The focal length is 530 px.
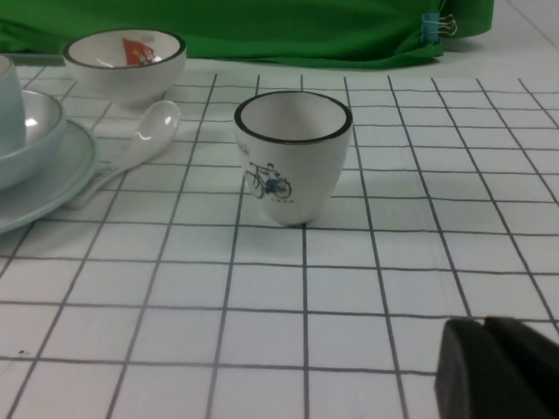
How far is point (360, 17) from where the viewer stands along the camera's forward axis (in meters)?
0.616

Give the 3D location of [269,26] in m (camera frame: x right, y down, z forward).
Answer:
(-0.012, -0.216, 0.625)

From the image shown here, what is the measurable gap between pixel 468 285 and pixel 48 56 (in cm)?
54.4

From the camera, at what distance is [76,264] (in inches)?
13.07

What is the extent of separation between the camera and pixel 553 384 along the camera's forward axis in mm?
92

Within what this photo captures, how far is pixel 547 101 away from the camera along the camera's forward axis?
0.569m

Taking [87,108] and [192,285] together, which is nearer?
[192,285]

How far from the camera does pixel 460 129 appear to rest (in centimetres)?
50.8

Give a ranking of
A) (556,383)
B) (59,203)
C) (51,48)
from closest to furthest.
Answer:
(556,383) → (59,203) → (51,48)

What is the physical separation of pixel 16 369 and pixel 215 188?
18.9 centimetres

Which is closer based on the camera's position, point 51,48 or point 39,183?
point 39,183

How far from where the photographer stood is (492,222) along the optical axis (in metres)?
0.392

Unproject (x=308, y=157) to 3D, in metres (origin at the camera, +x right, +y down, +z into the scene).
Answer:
(0.018, -0.032, 0.324)

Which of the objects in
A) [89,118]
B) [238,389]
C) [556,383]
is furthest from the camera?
[89,118]

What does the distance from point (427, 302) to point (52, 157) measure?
0.286 meters

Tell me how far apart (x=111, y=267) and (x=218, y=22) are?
391 millimetres

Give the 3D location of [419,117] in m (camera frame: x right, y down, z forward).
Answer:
(0.138, -0.091, 0.523)

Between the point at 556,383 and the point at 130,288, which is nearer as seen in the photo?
the point at 556,383

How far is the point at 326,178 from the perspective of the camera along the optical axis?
34.4 centimetres

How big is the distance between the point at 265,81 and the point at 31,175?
27.4 centimetres

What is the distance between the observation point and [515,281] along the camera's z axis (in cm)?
34.1

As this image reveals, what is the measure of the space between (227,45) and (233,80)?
93 mm

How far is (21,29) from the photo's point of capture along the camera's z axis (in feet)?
2.086
